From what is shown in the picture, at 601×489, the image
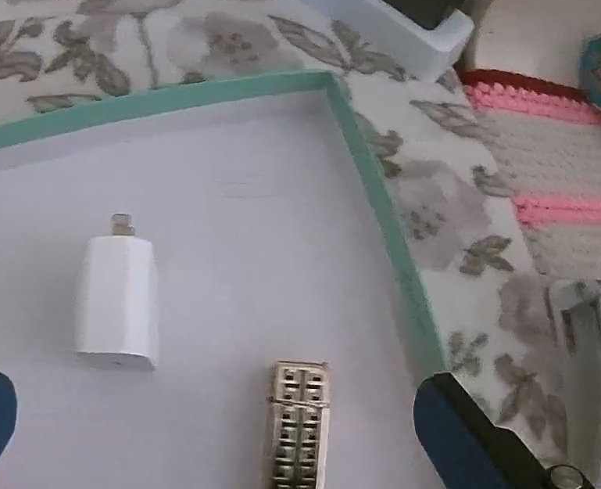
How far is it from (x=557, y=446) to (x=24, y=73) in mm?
346

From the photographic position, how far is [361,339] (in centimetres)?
20.0

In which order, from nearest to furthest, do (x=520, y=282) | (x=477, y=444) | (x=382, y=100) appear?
(x=477, y=444) → (x=520, y=282) → (x=382, y=100)

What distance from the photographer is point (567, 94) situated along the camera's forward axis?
0.987 feet

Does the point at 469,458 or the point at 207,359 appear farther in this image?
the point at 207,359

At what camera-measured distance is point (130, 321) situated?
0.482 feet

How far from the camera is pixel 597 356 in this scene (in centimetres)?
21.7

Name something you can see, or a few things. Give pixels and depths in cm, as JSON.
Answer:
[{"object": "white power strip", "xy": [382, 6], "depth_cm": 25.0}, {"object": "teal tray", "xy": [390, 229], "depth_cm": 19.9}]

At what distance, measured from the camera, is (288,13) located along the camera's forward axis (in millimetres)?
273

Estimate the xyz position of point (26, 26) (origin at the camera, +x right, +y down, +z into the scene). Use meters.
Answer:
(-0.158, -0.131, 0.232)

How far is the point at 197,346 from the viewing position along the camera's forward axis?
188 millimetres

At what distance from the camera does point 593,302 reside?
224 mm

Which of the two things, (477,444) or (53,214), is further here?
(53,214)

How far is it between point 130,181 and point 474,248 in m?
0.17

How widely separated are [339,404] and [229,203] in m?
0.10

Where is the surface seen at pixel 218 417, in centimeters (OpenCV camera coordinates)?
(-3.0, 6.8, 17.8)

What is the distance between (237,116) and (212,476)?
16.3 cm

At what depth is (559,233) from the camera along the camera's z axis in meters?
0.26
